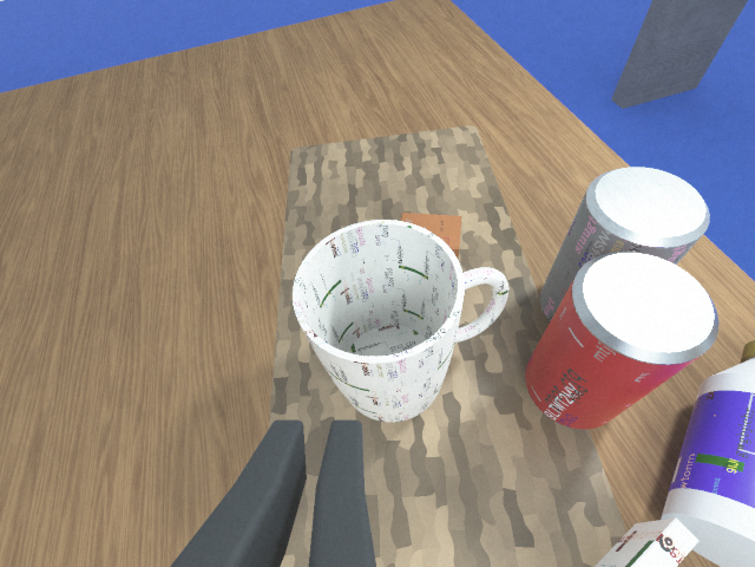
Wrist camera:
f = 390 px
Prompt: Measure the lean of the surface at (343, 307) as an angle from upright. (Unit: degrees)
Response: 3

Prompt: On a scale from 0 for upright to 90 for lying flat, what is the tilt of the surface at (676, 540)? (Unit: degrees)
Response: 90

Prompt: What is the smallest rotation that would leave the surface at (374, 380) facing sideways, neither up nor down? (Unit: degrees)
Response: 1

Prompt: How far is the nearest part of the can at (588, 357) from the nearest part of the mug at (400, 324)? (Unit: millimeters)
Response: 30

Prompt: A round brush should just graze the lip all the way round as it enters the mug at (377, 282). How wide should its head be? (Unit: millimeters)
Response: 86

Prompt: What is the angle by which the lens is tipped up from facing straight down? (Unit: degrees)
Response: 35

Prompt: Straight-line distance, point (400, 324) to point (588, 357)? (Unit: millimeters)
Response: 154

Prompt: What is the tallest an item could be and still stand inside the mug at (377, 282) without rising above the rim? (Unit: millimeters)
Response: 118

